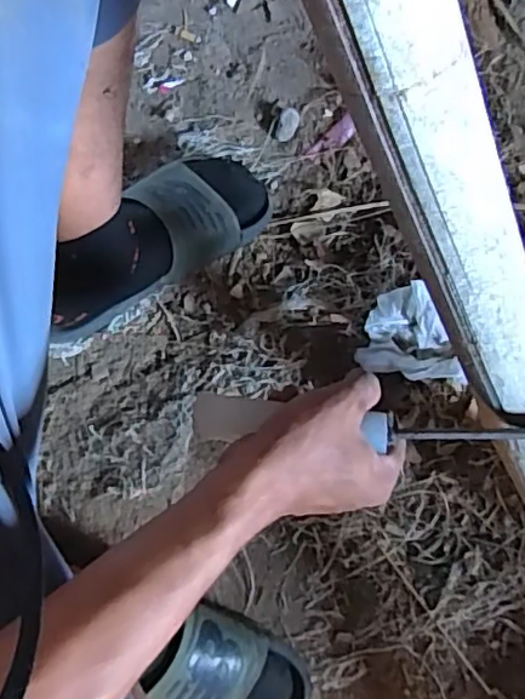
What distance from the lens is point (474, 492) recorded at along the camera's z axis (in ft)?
2.261

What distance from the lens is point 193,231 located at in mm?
667

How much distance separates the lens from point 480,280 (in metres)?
0.368

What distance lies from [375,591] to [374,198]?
414mm

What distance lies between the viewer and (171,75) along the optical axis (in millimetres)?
789

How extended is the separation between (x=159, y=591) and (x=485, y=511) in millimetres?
422

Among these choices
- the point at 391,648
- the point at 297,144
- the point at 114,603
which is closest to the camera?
the point at 114,603

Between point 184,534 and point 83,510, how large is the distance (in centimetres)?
31.8

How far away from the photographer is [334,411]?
0.414 meters

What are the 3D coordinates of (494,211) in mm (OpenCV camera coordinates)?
(118, -70, 339)

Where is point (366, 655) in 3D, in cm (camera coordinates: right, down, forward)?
(9.4, 27.4, 65.5)

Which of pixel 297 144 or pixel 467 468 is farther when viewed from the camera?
pixel 297 144

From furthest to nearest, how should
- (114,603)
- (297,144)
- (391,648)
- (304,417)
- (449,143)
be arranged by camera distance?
(297,144)
(391,648)
(304,417)
(114,603)
(449,143)

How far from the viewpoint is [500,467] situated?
0.688 metres

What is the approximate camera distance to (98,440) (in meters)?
0.686

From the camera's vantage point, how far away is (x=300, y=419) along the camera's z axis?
16.18 inches

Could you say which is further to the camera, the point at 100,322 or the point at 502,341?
the point at 100,322

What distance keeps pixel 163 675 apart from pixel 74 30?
474mm

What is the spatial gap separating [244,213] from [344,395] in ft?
1.108

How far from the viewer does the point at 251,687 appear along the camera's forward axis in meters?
0.595

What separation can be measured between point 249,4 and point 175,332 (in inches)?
17.38

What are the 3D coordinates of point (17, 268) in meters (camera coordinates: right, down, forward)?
(-0.151, -0.051, 0.415)

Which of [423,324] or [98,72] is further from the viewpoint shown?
[423,324]
